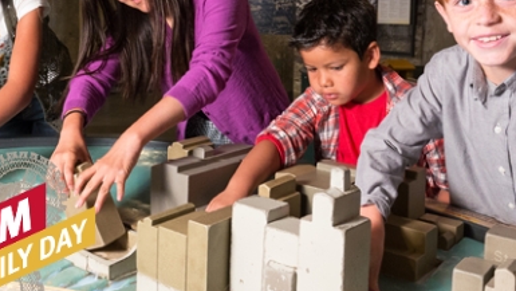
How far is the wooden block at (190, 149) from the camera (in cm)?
133.3
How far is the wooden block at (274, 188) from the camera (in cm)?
99.2
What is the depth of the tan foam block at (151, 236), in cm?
90.1
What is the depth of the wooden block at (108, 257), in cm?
100.8
